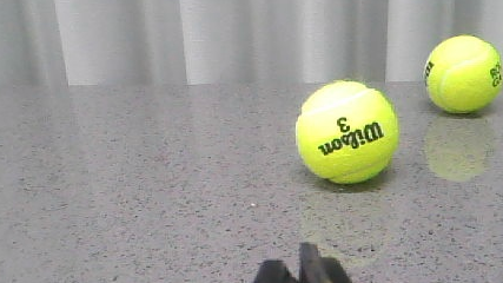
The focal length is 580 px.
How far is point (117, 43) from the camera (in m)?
0.703
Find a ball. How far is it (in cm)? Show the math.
Position in the image: (346, 126)
Endpoints: (347, 80), (347, 183)
Apparent size = 183 − 80 = 103 px
Actual size ≈ 7.0 cm
Distance from the camera = focal length × actual size / apparent size = 580 × 7.0 / 103 = 39.4 cm
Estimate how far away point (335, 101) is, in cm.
38.2
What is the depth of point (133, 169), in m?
0.460
